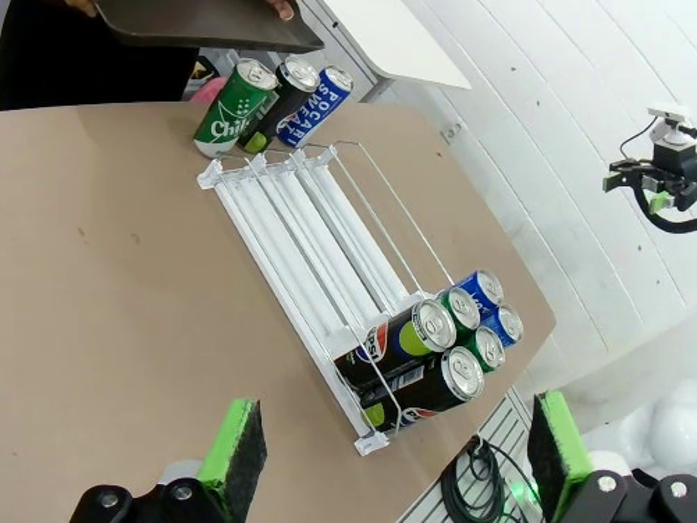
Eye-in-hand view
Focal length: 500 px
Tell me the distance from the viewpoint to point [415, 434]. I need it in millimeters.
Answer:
It's roughly 612mm from the lens.
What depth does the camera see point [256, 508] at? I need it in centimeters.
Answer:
The camera is 42.9cm from point [256, 508].
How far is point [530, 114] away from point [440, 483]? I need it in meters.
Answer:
It's about 1.579m.
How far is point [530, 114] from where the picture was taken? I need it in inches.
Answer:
It's about 74.7in away.
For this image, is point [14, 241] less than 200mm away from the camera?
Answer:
No.
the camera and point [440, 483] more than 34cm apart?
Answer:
Yes.
